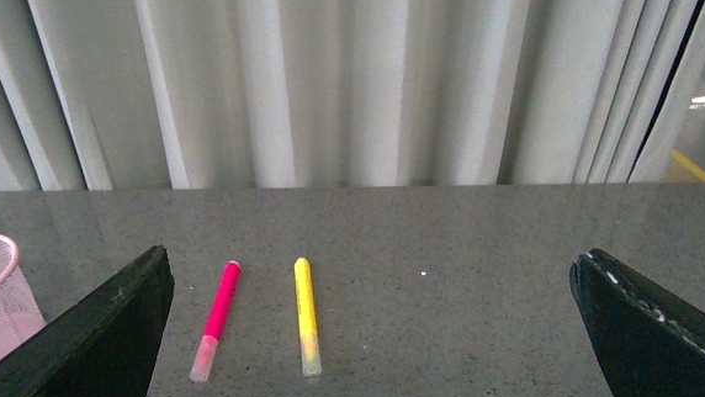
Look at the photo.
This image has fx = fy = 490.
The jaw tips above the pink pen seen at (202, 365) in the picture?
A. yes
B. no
A
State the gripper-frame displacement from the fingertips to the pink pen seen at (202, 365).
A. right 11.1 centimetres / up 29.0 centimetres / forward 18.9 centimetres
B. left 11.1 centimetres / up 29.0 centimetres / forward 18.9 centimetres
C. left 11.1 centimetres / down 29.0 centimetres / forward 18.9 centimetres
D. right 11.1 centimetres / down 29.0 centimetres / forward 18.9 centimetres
C
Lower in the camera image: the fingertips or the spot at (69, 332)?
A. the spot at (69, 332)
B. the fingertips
A
